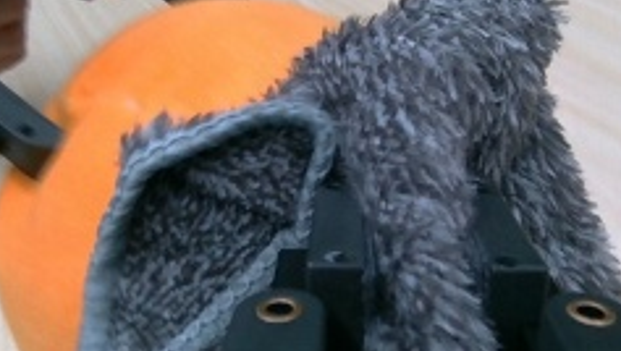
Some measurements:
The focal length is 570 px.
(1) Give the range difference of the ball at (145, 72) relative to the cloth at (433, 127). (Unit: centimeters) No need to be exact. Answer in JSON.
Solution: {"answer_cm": 4}
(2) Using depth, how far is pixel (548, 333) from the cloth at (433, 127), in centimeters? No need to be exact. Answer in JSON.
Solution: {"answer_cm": 3}
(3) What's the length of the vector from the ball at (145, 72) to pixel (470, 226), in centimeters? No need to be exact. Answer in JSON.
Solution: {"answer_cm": 8}
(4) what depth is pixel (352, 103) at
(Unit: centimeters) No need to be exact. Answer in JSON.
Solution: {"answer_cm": 9}
